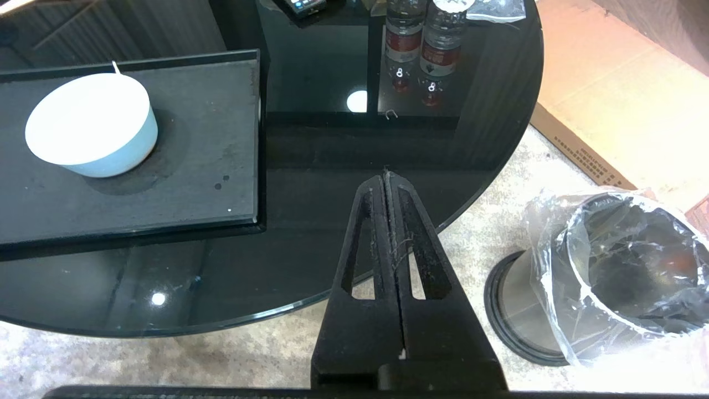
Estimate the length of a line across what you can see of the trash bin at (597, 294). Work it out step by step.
Actual size ≈ 22.3 cm
Opposite edges: (590, 195), (602, 354)
Apparent size = sqrt((602 - 590)^2 + (354 - 195)^2) = 159 px
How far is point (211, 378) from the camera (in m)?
0.693
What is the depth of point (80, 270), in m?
0.341
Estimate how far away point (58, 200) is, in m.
0.373
